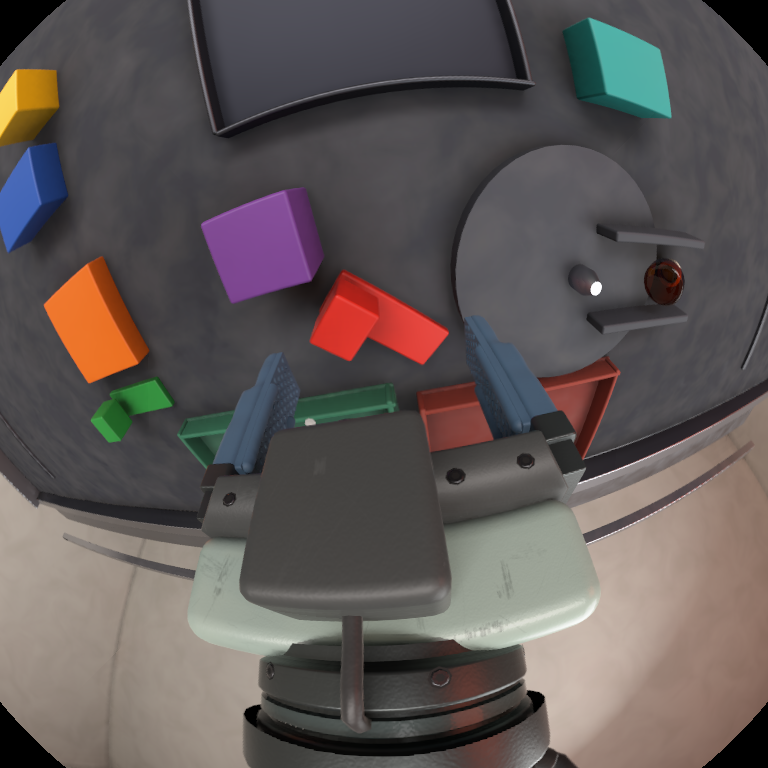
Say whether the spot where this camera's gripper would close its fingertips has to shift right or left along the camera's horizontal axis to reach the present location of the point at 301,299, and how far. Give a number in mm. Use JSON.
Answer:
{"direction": "left", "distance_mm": 54}

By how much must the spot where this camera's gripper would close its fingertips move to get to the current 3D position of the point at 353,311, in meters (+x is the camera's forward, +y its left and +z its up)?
(0.001, 0.012, 0.024)

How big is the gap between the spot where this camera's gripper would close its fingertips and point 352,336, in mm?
21

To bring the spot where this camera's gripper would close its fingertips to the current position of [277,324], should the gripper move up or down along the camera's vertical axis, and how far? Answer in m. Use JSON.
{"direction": "up", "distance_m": 0.030}

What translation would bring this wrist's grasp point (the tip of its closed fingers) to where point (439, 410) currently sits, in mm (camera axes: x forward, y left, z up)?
(84, -49, -37)

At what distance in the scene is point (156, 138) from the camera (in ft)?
0.366

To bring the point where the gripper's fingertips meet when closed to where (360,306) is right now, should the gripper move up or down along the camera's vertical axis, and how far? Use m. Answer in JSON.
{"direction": "up", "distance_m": 0.027}

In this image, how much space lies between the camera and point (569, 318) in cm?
19.9

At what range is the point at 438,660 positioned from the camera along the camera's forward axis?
34mm

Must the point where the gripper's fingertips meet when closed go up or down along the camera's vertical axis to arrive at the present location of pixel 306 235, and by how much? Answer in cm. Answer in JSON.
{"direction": "up", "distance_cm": 6.4}

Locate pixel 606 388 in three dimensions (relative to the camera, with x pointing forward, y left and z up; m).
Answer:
(0.246, -0.225, -0.005)

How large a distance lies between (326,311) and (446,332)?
9.6cm

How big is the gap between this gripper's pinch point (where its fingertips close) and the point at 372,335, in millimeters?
60

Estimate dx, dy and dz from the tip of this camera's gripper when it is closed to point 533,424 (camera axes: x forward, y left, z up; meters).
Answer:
(-0.073, -0.050, -0.028)

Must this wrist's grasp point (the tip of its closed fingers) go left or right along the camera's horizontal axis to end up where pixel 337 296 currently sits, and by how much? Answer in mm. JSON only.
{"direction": "left", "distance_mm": 20}

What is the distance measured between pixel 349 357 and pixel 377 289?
0.175 ft

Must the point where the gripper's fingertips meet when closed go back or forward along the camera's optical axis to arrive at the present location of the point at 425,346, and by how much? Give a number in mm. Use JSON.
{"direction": "forward", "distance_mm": 65}

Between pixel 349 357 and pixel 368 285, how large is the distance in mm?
53

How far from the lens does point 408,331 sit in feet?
0.701

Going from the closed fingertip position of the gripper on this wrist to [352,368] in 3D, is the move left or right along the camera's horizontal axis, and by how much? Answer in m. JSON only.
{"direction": "left", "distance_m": 0.021}
